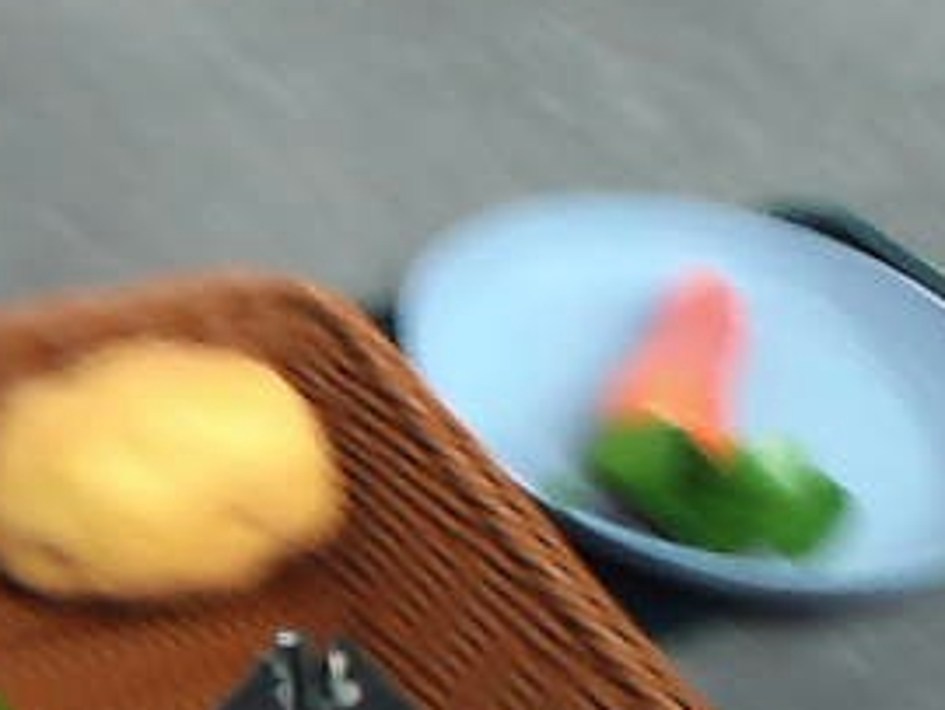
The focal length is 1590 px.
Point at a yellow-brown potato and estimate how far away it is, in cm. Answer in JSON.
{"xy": [159, 466], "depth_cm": 38.7}
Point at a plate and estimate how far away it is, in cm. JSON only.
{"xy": [533, 299], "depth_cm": 56.5}
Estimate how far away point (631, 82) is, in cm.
73.1
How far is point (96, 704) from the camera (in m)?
0.397
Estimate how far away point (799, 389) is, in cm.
54.7
